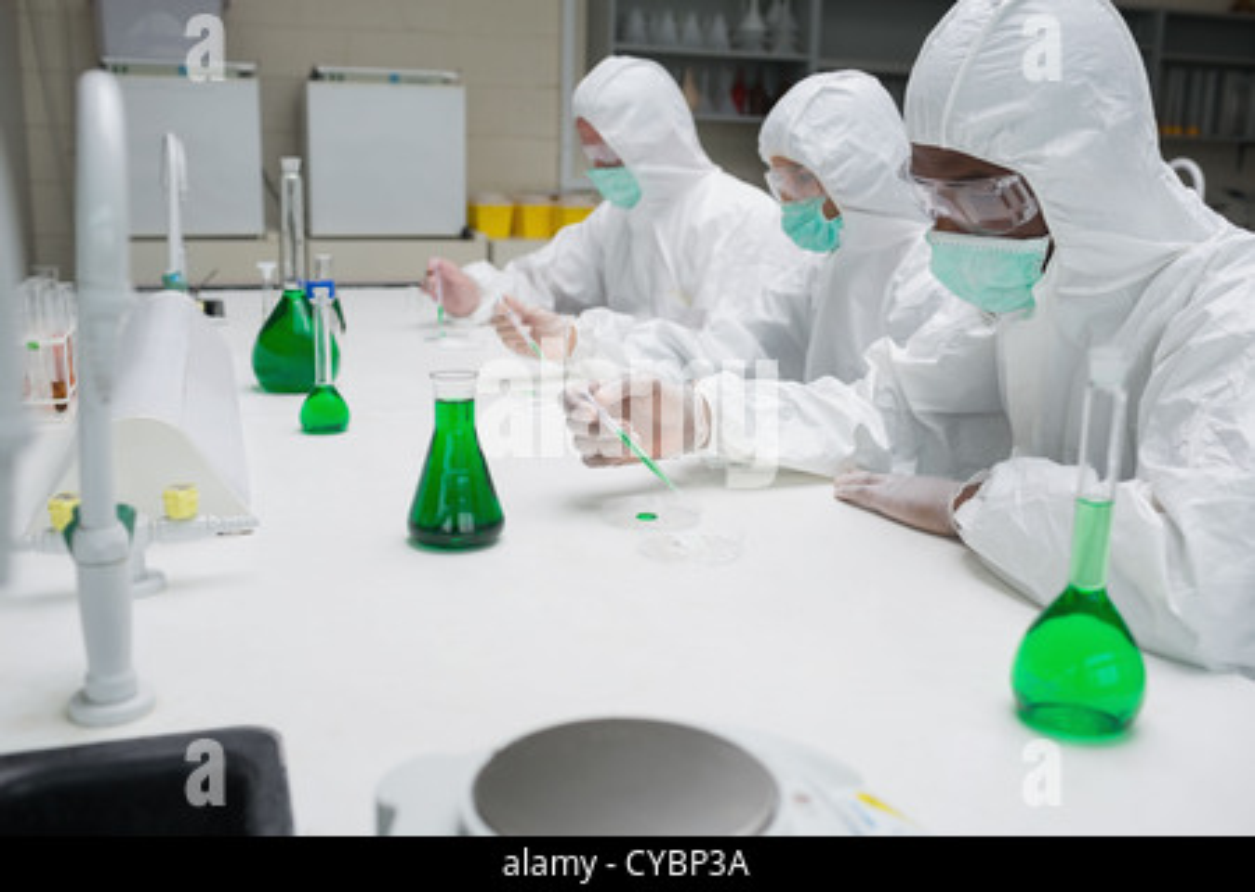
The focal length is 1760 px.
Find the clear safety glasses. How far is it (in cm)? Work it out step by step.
Pixel: (977, 202)
Edges: (907, 182), (1038, 210)
Apparent size = √((1038 − 907)² + (210 − 182)²) = 134 px
Real size ≈ 11.9 cm
Depth = focal length × real size ÷ apparent size = 1760 × 11.9 ÷ 134 = 156.3 cm
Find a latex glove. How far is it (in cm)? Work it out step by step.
Pixel: (907, 500)
Edges: (838, 486), (960, 505)
Apparent size = √((960 − 838)² + (505 − 486)²) = 123 px
Real size ≈ 11.1 cm
Depth = focal length × real size ÷ apparent size = 1760 × 11.1 ÷ 123 = 158.8 cm
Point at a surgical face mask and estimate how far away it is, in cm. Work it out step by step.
Pixel: (988, 268)
Edges: (932, 257), (1038, 280)
Apparent size = √((1038 − 932)² + (280 − 257)²) = 108 px
Real size ≈ 9.7 cm
Depth = focal length × real size ÷ apparent size = 1760 × 9.7 ÷ 108 = 158.1 cm
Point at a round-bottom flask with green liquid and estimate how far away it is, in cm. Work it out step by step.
Pixel: (1086, 620)
Edges: (1075, 740), (1108, 349)
Apparent size = √((1108 − 1075)² + (740 − 349)²) = 392 px
Real size ≈ 26.6 cm
Depth = focal length × real size ÷ apparent size = 1760 × 26.6 ÷ 392 = 119.4 cm
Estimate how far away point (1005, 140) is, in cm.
149.6
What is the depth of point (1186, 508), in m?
1.356
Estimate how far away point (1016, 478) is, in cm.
145.1
